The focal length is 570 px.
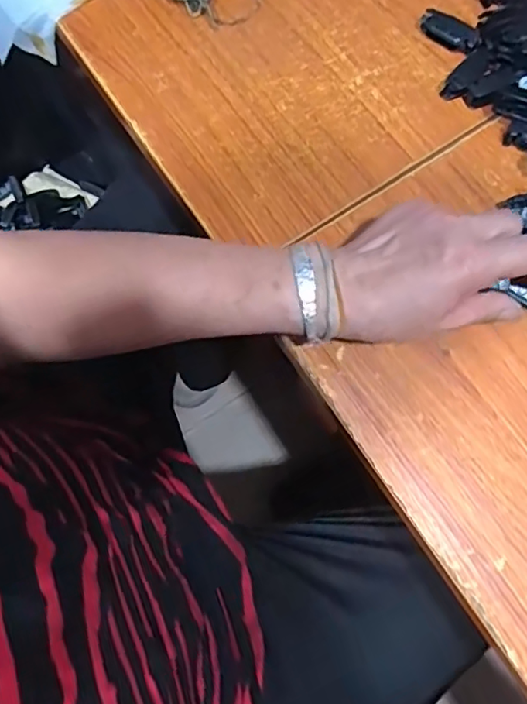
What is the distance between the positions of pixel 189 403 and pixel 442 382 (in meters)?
0.621

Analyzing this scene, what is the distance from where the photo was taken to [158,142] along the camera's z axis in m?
0.421

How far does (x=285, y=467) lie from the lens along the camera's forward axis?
92.0 centimetres

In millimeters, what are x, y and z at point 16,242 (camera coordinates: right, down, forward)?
(-142, -65, 331)

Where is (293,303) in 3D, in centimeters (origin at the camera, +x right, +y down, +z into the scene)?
(1.8, -2.9, 32.4)

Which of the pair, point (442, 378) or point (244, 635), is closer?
point (442, 378)

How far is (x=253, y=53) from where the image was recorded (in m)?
0.436

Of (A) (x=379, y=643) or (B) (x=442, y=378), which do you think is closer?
(B) (x=442, y=378)

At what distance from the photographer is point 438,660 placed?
1.420 ft

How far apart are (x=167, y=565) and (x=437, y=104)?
392 mm

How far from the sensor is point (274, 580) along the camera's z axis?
46.7 cm

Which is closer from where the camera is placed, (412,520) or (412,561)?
(412,520)

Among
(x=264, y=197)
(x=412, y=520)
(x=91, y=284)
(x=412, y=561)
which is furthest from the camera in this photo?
(x=412, y=561)

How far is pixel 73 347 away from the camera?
13.49 inches

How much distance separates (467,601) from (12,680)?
248 millimetres

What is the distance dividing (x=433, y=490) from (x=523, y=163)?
0.248 m

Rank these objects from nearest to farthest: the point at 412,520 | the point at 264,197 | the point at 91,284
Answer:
the point at 91,284
the point at 412,520
the point at 264,197

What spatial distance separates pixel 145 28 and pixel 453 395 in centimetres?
37.5

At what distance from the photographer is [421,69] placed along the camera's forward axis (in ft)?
1.404

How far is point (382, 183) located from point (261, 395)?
1.979ft

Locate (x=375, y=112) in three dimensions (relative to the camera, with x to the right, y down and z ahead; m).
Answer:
(0.087, -0.186, 0.422)

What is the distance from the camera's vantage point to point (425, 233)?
0.316 m

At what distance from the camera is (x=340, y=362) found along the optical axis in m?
0.383
